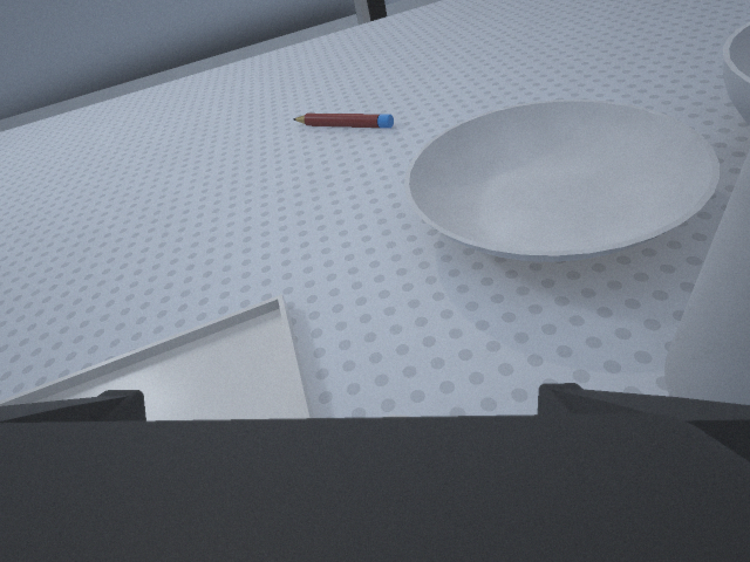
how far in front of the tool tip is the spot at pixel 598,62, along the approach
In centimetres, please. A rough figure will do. Approximately 33 cm.
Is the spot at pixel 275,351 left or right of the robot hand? Left, as far as I can tell.
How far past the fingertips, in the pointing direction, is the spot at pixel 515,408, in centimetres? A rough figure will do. Roughly 7 cm ahead of the tips.
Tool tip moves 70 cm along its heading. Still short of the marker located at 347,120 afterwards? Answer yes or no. No.
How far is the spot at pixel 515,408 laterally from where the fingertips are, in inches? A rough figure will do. 3 in right, roughly.
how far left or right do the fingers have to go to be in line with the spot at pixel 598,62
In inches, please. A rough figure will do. Something like 9 in right.
